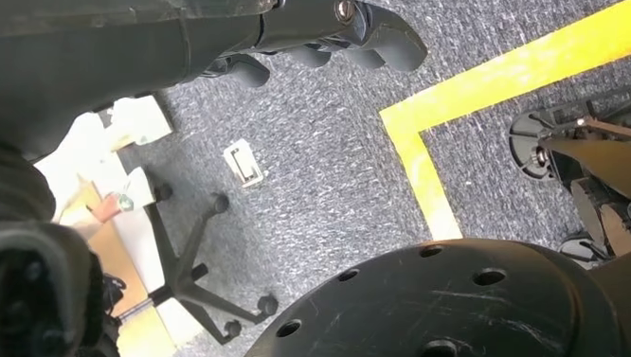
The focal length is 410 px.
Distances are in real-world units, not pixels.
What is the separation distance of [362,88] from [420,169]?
0.134 metres

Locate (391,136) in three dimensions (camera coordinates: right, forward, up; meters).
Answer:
(0.103, 0.552, 0.056)

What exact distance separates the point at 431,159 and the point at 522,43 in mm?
172

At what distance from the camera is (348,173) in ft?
1.998

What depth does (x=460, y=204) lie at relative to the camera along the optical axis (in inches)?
20.94

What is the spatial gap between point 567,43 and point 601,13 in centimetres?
3.7

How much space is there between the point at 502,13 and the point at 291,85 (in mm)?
295

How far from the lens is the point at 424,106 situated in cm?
51.3

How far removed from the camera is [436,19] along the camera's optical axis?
18.51 inches

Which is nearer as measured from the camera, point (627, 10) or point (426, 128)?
point (627, 10)

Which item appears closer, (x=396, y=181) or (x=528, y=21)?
(x=528, y=21)

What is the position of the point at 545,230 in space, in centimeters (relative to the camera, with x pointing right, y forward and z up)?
(27.7, 48.3, -6.3)

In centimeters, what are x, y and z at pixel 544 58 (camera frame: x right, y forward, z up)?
(24.3, 42.7, 12.8)

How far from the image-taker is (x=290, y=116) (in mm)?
626

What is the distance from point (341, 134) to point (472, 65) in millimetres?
201

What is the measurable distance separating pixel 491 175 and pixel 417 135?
10.4 cm

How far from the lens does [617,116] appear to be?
40.1cm

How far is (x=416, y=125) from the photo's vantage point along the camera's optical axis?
0.528 meters

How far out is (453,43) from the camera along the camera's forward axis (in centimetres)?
47.0

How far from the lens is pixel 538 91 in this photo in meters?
0.440
